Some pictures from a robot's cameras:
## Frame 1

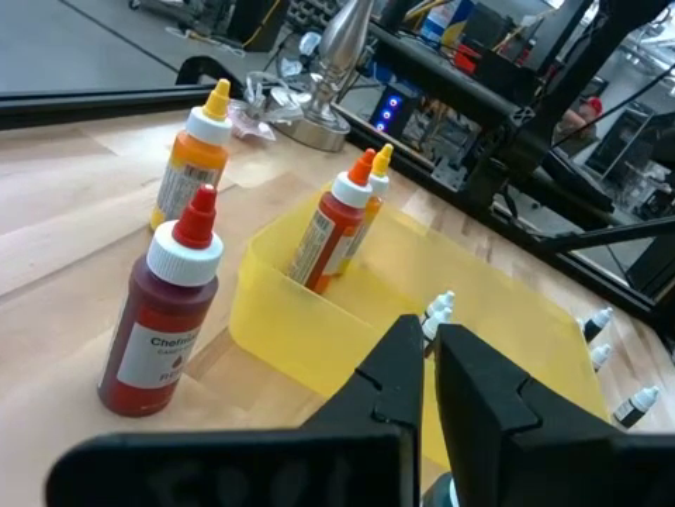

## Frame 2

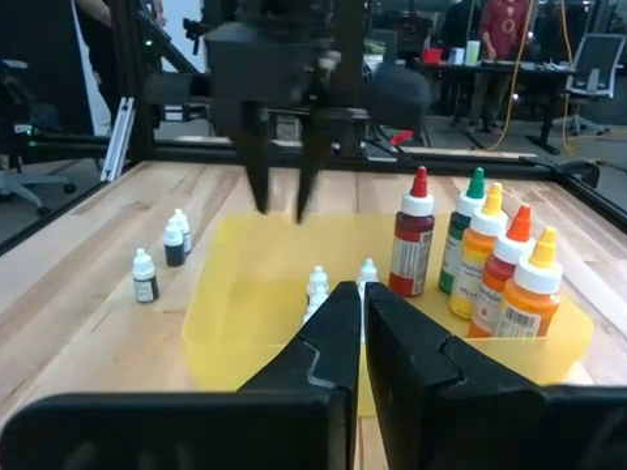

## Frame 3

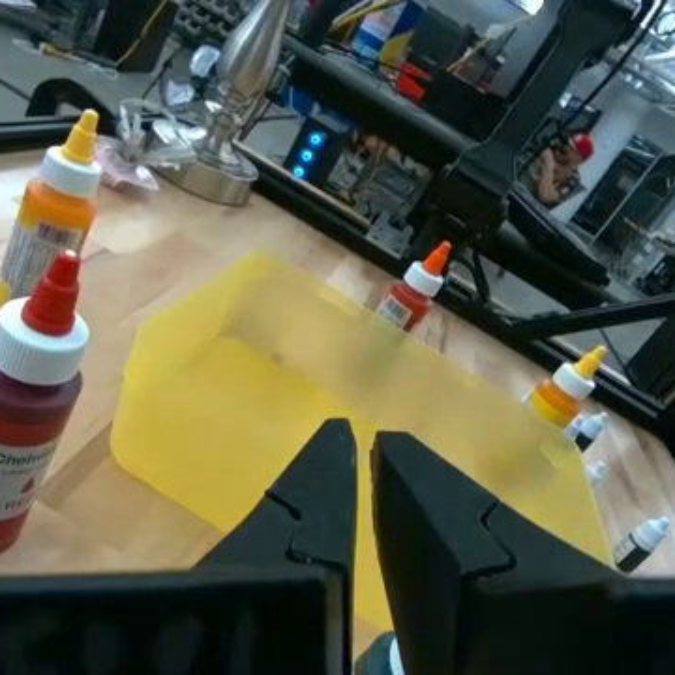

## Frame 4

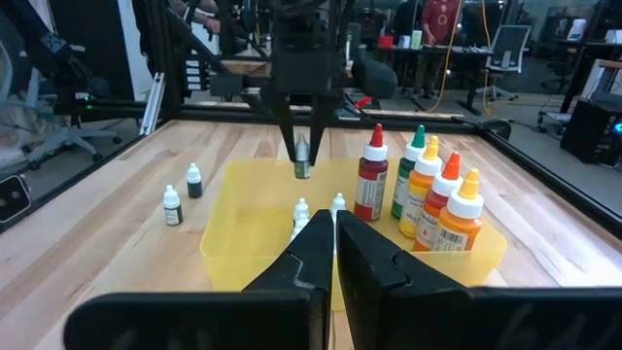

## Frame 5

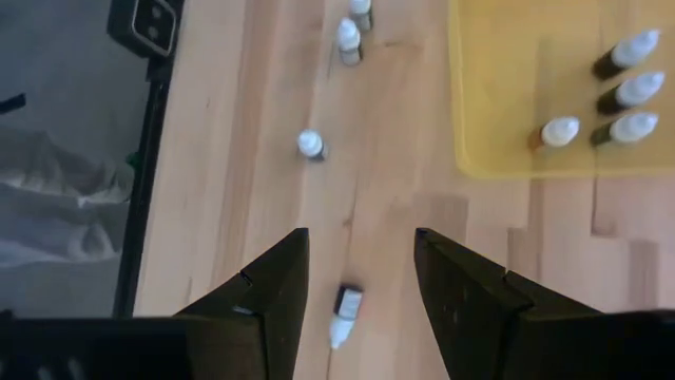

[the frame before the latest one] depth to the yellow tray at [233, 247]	13.6 inches
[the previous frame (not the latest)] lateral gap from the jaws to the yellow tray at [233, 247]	Left by 3.7 inches
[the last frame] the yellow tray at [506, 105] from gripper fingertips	8.7 inches
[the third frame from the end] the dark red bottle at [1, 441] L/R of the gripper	Left
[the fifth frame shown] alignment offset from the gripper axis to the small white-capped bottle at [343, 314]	Left by 0.2 inches, then down by 4.8 inches
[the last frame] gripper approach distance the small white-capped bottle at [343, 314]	4.3 inches
